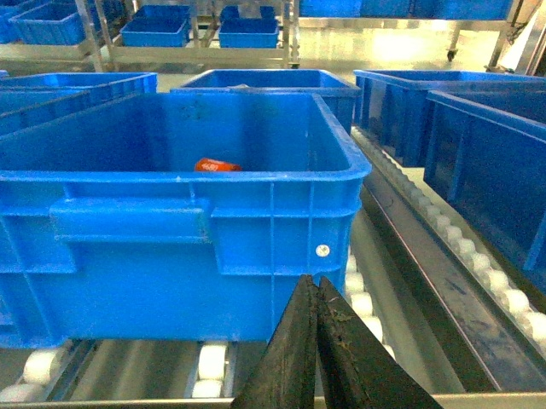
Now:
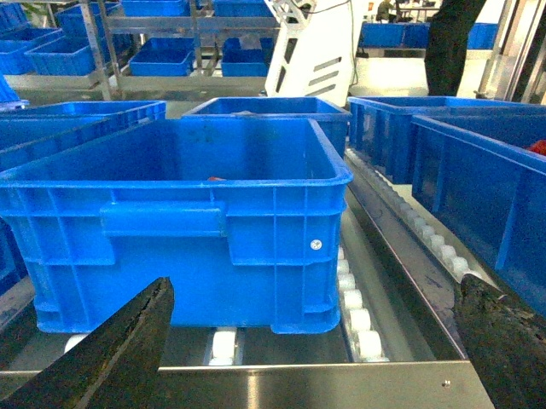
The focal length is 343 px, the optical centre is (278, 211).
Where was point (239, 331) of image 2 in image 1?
[230, 346]
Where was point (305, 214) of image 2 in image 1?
[311, 215]
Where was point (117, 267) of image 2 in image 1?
[81, 275]
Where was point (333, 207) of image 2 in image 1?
[344, 206]
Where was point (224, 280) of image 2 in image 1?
[211, 291]
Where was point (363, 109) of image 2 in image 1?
[370, 83]
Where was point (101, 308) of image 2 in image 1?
[65, 321]
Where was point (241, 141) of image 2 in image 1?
[236, 118]
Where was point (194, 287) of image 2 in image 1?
[176, 298]
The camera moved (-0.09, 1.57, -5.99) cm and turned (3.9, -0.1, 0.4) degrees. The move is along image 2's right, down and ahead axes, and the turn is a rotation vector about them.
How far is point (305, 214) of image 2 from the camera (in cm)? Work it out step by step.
Match in image 1: (311, 215)
Lens distortion: small
Without the rotation = (311, 215) rotated by (-3.9, 0.1, -0.4) degrees = (312, 238)
Shift in y = 238 - 214 = 24 px
Pixels from centre = 238 - 211 = 27 px
Depth = (focal length · move down - pixels from centre · move ahead) / shift = (343 · 1.57 - 27 · (-5.99)) / 24 = (538.51 - (-161.73)) / 24 = 700.24 / 24 = 29.2 cm
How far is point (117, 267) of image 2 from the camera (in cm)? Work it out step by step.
Match in image 1: (81, 275)
Lens distortion: small
Without the rotation = (81, 275) rotated by (-3.9, 0.1, -0.4) degrees = (79, 301)
Shift in x = 79 - 117 = -38 px
Pixels from centre = 79 - 278 = -199 px
Depth = (focal length · move right - pixels from centre · move ahead) / shift = (343 · (-0.09) - (-199) · (-5.99)) / (-38) = (-30.87 - 1192.01) / (-38) = -1222.88 / (-38) = 32.2 cm
